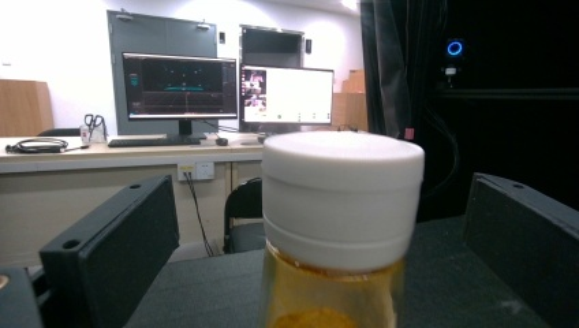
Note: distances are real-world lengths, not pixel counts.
how far is it the spot at pixel column 26, row 219 to the spot at pixel column 180, row 19 -> Roughly 2.85 m.
how far is it the spot at pixel column 413, row 293 to the spot at pixel column 355, row 204 -> Roughly 0.20 m.
how far is it the spot at pixel column 439, row 168 to the spot at pixel column 71, row 116 -> Roughly 3.75 m.
How far from the camera would you say the spot at pixel column 64, row 208 is? -> Roughly 1.29 m.
what is distance of the spot at pixel column 26, row 219 to the camera -> Roughly 1.24 m.
What's the distance to the spot at pixel column 413, row 293 from the camera position? -> Roughly 0.24 m.
What distance separates the spot at pixel column 439, row 168 from the camera? -> Roughly 1.49 m.
